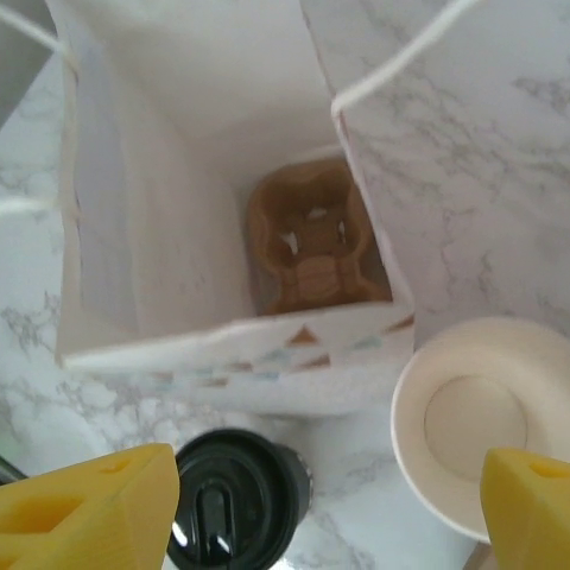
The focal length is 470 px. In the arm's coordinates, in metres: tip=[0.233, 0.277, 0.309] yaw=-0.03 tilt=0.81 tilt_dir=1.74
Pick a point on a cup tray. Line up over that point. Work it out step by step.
Cup tray: pixel (316, 238)
Spot straight below the gripper: (408, 457)
Error right in the picture ≈ -0.073 m
Error up in the picture ≈ 0.190 m
Picture right, in the arm's axes = (cos(yaw), sin(yaw)) = (cos(-0.03), sin(-0.03)) = (1.000, -0.030)
Picture up, in the arm's axes = (-sin(yaw), cos(yaw)) = (0.030, 1.000)
Move = error right * picture right + error up * picture up = -0.073 * (1.000, -0.030) + 0.190 * (0.030, 1.000) = (-0.067, 0.192) m
Goal = tip + move = (0.233, 0.277) + (-0.067, 0.192) = (0.166, 0.469) m
Length of the move = sqrt((-0.067)^2 + 0.192^2) = 0.203 m
Already lined up (within 0.02 m)? 0.203 >= 0.02, so no
